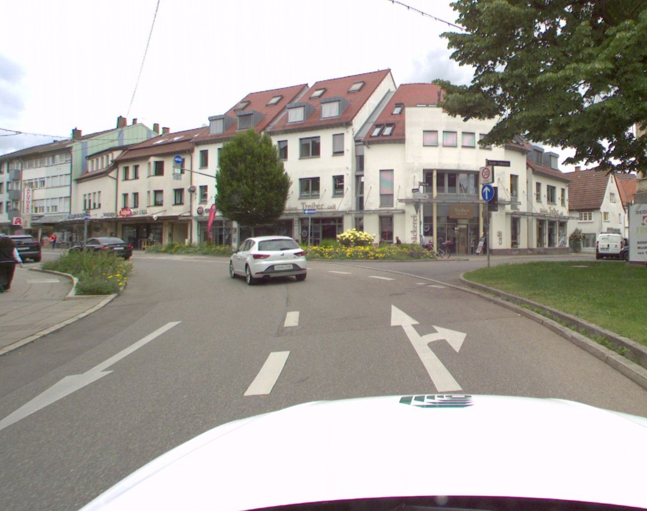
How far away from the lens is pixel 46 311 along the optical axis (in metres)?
11.4

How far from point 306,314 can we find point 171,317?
112 inches

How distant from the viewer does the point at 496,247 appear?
31.5 meters

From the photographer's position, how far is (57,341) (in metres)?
8.41

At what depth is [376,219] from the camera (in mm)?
32852

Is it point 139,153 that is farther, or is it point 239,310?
point 139,153

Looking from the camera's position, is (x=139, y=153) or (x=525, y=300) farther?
(x=139, y=153)

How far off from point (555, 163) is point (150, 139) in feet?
143

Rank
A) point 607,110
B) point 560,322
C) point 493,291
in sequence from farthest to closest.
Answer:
point 493,291
point 607,110
point 560,322

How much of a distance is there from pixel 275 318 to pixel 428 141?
1019 inches

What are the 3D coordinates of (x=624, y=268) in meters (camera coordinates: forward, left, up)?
(11.25, -8.66, -0.43)

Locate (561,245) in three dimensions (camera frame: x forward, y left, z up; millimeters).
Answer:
(38415, -22625, 807)

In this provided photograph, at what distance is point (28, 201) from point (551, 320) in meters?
71.3

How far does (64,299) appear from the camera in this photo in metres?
13.2

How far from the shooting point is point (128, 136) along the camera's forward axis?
62639mm

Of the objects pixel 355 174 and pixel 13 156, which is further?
pixel 13 156

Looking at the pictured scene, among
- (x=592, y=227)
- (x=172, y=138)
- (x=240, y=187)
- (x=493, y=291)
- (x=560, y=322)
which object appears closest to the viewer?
(x=560, y=322)

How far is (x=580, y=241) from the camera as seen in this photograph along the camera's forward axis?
43.9m

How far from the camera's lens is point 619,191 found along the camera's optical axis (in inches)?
1707

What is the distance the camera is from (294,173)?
122ft

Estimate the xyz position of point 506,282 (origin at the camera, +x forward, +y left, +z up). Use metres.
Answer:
(10.27, -4.49, -0.67)

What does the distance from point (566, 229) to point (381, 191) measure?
2014 cm

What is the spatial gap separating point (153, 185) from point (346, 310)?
140 feet
